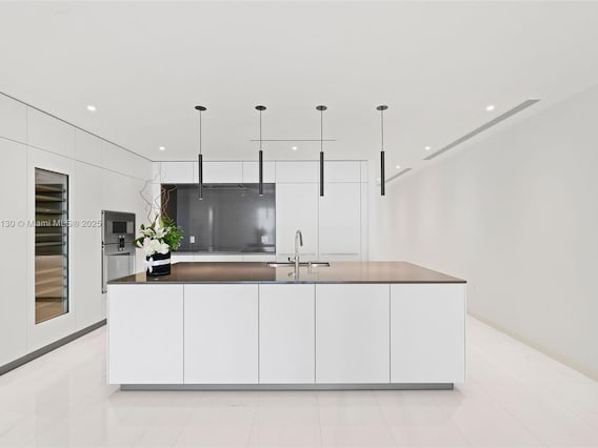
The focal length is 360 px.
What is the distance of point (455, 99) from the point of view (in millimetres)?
3192

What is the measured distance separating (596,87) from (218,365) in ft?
12.4

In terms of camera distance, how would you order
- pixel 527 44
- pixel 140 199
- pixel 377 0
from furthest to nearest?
pixel 140 199, pixel 527 44, pixel 377 0

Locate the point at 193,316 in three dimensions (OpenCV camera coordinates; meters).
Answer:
(-0.81, 0.71, 2.77)

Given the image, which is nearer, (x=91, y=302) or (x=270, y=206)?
(x=91, y=302)

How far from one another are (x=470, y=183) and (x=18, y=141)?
5286 mm

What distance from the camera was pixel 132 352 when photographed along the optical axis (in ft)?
9.07

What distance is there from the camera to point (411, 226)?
7.82 meters

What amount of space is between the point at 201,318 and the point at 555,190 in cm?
344

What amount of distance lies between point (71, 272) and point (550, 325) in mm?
5007

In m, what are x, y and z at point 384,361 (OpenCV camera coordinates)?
(0.66, 1.06, 2.76)

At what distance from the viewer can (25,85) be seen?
293 centimetres

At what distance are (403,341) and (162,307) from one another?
1883 millimetres

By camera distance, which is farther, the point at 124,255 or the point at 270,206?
the point at 270,206

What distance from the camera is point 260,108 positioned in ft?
11.2

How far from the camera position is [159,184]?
230 inches

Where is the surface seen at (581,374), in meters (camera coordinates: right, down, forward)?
(2.43, 1.30, 3.05)

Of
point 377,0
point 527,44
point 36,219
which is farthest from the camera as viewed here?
point 36,219

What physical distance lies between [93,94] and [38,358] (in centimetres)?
257

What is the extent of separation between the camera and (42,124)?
11.7 ft

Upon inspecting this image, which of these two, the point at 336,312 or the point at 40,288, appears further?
the point at 40,288

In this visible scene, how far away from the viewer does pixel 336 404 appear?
8.44ft

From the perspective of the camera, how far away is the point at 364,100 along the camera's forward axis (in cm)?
322
